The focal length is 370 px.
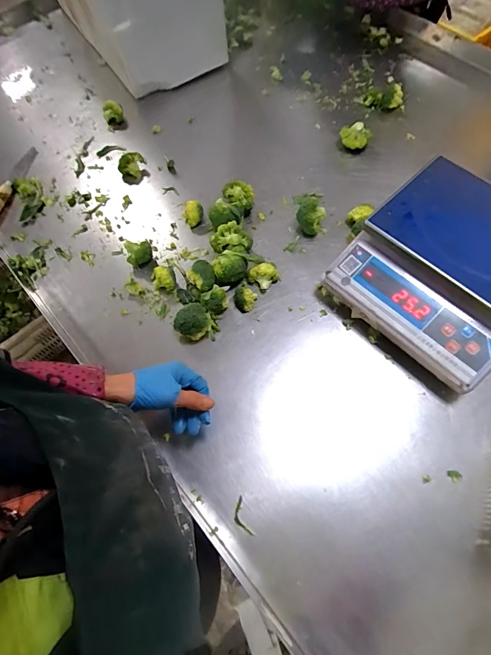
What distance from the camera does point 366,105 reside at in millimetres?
804

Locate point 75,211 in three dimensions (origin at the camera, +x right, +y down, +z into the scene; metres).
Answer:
(-0.338, -0.231, 0.725)

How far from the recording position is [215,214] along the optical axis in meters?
0.650

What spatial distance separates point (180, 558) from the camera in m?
0.286

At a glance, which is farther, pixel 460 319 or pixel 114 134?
pixel 114 134

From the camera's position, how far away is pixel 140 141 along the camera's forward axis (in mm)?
783

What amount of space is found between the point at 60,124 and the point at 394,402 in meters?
0.895

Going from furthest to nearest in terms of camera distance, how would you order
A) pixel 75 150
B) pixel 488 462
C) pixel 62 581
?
pixel 75 150 > pixel 488 462 > pixel 62 581

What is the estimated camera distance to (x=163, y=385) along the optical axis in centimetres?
44.8

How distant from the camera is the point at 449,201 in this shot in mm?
575

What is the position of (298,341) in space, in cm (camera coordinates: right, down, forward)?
(8.7, 2.3, 60.4)

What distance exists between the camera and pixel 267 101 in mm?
837

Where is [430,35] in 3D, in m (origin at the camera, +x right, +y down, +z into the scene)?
(0.454, -0.718, 0.897)

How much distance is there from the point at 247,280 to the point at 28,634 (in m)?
0.534

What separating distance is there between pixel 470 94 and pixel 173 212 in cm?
76.5

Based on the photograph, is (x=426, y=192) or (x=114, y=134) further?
(x=114, y=134)

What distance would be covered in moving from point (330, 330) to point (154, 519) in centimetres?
41.2

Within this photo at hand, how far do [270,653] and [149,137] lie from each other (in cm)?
141.0

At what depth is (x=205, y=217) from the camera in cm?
68.6

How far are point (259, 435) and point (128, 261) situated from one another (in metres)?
0.380

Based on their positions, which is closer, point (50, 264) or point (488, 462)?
point (488, 462)

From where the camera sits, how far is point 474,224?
561mm

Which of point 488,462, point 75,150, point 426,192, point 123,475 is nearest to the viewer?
point 123,475
